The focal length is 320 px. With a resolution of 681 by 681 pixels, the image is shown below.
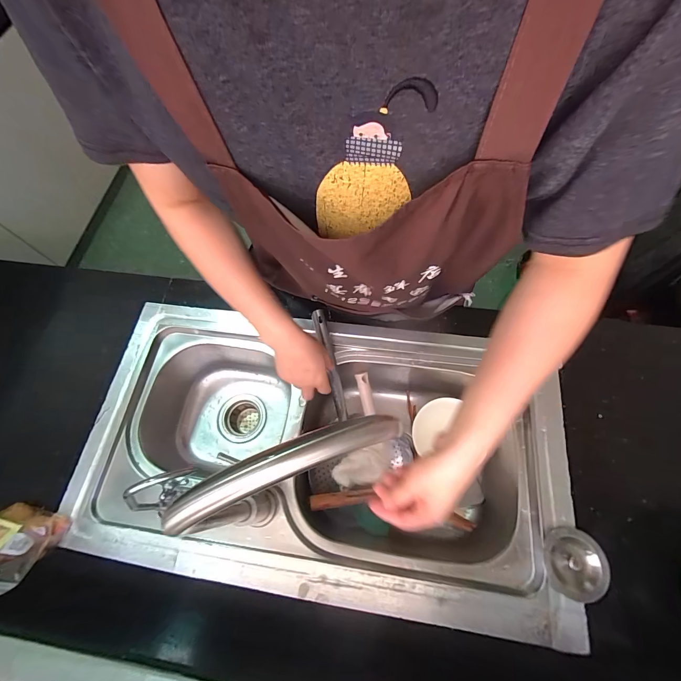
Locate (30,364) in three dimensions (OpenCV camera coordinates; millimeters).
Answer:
(-960, 76, 1001)

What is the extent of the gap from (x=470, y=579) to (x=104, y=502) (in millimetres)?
590

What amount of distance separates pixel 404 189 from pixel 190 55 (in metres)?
0.154

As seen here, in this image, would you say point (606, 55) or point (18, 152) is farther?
point (18, 152)

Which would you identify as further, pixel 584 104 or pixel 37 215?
pixel 37 215

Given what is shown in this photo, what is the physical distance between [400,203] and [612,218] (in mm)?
162

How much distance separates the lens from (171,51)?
189mm

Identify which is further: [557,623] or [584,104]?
[557,623]

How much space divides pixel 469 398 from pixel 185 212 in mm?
378

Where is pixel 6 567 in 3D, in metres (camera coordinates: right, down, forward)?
(-0.432, 0.293, 0.417)

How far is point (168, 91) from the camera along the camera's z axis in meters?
0.208

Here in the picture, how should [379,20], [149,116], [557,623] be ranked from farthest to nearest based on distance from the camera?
[557,623] → [149,116] → [379,20]

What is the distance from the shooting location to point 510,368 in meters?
0.318

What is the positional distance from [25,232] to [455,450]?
1890 millimetres

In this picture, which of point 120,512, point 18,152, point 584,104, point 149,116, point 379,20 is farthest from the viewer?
point 18,152

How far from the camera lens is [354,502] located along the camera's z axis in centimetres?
60.2

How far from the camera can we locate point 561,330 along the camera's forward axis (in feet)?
1.019

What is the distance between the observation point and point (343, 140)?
8.51 inches

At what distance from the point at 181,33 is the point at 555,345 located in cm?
36.8

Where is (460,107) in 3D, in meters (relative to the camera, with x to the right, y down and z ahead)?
(0.071, -0.138, 0.191)

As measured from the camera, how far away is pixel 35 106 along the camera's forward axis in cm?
139.2

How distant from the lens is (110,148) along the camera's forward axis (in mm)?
280

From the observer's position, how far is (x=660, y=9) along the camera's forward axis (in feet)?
0.480
